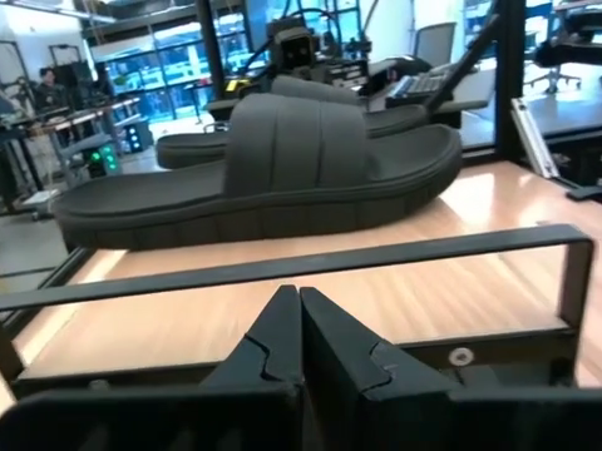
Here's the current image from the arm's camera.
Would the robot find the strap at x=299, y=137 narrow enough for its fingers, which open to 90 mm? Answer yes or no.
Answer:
yes
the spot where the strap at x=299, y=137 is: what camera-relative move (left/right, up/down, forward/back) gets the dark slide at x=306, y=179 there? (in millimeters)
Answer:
3 left, then 20 up, then 2 forward
